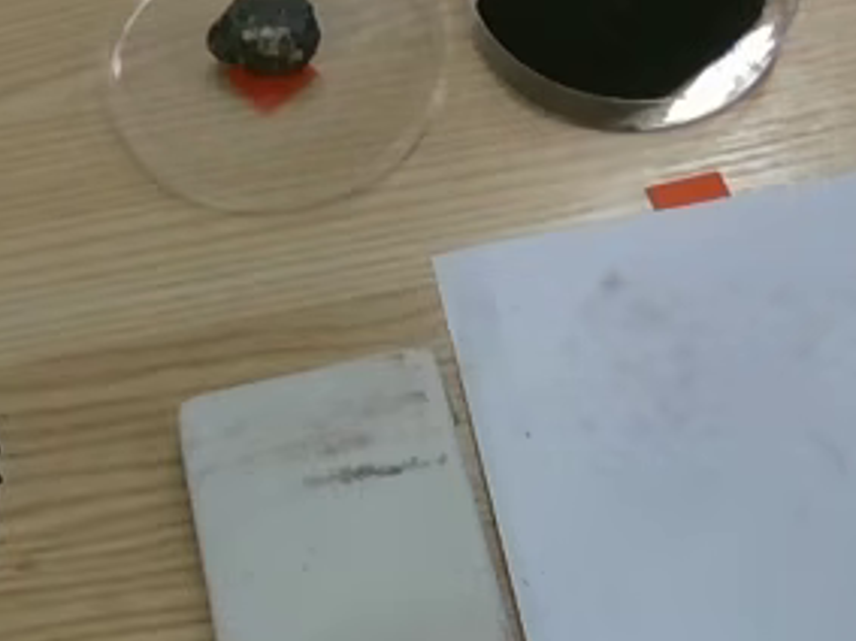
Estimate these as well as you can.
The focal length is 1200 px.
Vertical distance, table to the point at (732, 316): 0 cm
